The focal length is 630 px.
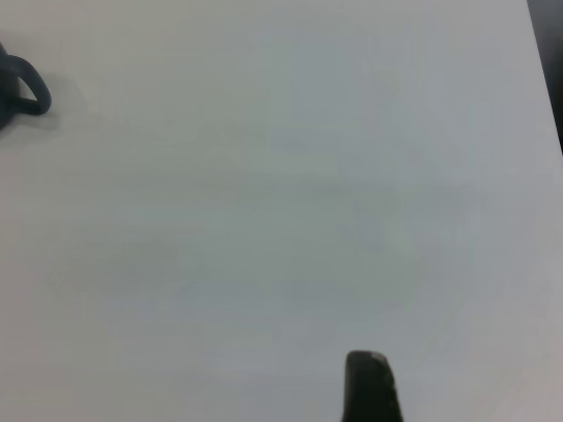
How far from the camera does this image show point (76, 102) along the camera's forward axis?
0.58 metres

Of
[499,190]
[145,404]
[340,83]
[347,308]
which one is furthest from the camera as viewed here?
[340,83]

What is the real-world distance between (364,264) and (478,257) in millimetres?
94

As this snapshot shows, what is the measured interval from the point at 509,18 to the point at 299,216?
0.31 metres

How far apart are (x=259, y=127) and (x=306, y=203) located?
0.290 ft

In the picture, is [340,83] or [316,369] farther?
[340,83]

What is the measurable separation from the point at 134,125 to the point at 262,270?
18.1cm

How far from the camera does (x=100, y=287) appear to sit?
1.621 feet

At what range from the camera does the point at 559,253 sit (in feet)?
1.73

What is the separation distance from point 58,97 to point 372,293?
1.091ft

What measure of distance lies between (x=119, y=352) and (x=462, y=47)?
430mm

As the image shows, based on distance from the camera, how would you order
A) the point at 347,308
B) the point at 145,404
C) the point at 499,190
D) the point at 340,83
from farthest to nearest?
the point at 340,83 > the point at 499,190 > the point at 347,308 > the point at 145,404

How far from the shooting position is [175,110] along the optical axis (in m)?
0.58

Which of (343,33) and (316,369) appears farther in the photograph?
(343,33)

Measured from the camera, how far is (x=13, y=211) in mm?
522

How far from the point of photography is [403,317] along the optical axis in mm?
495

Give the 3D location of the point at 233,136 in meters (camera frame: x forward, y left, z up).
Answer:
(0.567, 0.043, 0.067)

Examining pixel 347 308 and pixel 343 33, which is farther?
pixel 343 33

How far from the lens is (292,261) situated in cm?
51.3

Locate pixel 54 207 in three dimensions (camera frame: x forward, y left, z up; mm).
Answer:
(525, 190, 3)

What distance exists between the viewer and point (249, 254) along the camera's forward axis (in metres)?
0.51

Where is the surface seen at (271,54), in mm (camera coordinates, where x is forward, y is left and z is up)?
(614, 10, 151)

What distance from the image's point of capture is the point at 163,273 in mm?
502
